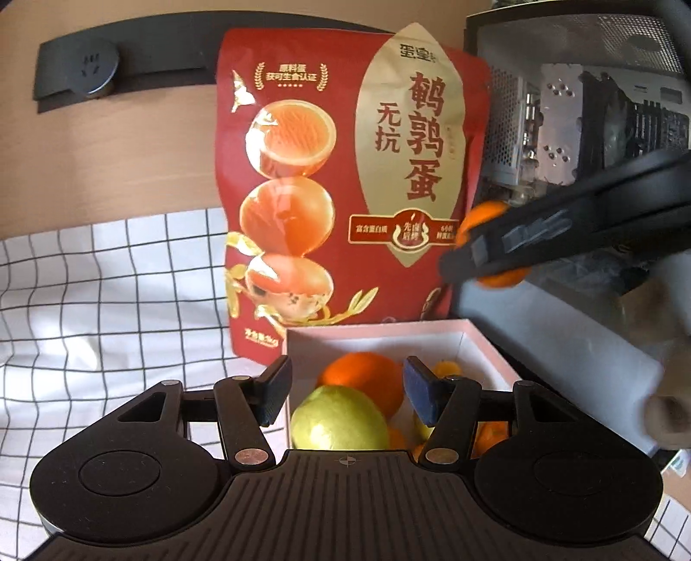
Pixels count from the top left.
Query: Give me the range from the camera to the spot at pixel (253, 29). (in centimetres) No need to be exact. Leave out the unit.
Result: 23
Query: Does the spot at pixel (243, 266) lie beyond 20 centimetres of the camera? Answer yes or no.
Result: yes
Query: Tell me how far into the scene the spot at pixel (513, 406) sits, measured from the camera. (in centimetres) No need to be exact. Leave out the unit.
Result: 8
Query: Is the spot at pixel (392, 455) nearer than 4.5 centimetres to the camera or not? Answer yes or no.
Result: no
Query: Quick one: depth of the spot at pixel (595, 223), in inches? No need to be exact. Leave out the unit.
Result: 3
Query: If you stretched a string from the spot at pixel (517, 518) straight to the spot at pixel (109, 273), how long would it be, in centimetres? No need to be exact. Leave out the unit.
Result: 40
